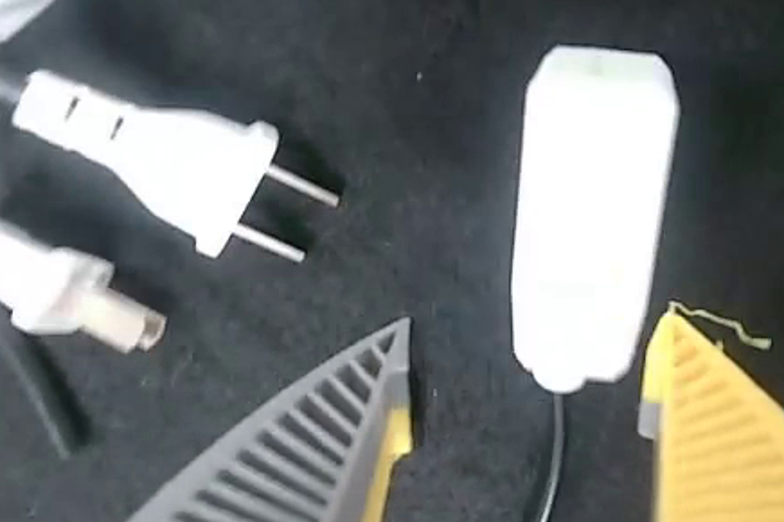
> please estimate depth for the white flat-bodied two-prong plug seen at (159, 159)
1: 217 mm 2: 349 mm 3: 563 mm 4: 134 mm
4
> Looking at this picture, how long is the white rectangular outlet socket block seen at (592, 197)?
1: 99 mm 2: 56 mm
2
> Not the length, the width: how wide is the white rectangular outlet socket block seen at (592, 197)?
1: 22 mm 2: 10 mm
1
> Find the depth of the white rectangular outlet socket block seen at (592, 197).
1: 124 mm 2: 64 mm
1
